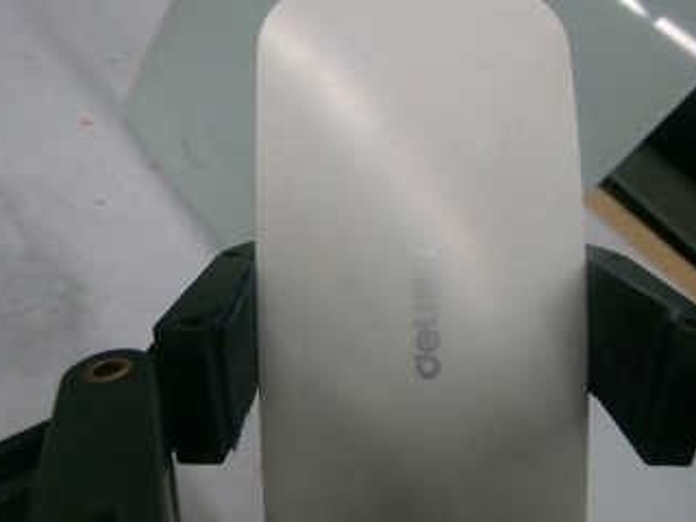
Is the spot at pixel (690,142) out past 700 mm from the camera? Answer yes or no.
Yes.
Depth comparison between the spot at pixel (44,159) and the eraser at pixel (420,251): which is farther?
The spot at pixel (44,159) is further away.
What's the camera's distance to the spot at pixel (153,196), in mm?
Roughly 249 mm from the viewpoint.
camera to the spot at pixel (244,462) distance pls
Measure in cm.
Its depth is about 18.3 cm.
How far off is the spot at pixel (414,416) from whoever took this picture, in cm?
I'd estimate 8.5 cm.
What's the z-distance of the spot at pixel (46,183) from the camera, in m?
Looks like 0.232 m.
